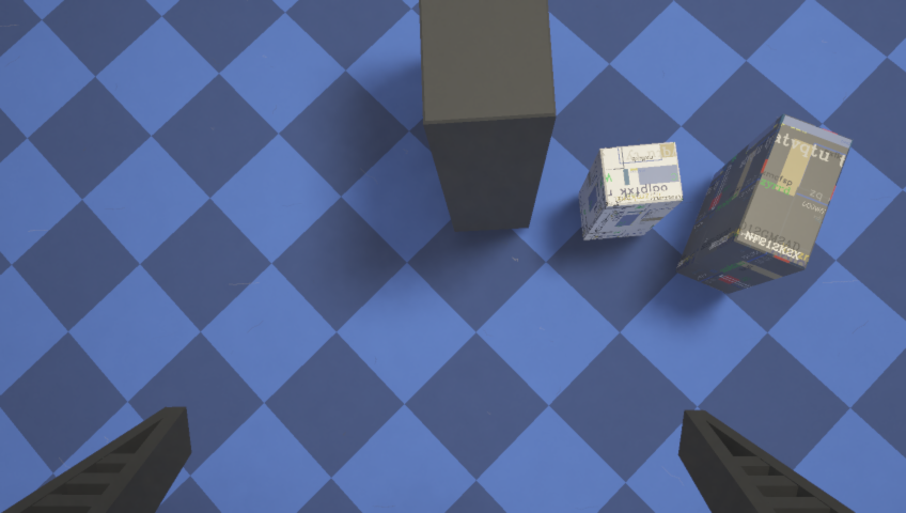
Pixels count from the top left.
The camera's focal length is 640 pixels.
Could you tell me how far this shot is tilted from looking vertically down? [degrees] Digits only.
10
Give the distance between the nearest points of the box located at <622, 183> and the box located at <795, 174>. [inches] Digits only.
0.9
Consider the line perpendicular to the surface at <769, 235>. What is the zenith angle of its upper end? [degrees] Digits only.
0
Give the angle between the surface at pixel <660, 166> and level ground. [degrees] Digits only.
0
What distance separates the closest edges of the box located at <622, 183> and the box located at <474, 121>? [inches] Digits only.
1.1
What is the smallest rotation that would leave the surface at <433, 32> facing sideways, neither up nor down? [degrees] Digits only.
90
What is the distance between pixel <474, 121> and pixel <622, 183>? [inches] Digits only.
4.1
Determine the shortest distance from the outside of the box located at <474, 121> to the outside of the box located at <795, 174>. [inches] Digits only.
3.2
